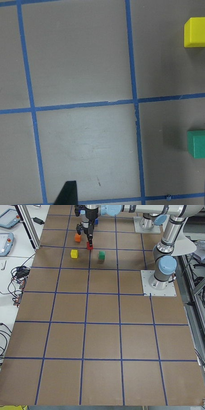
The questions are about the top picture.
- Find: distance between gripper tips and the yellow cube at (199, 31).
- 0.358 meters
- Find: distance between gripper tips and the green cube at (202, 143).
- 0.324 meters
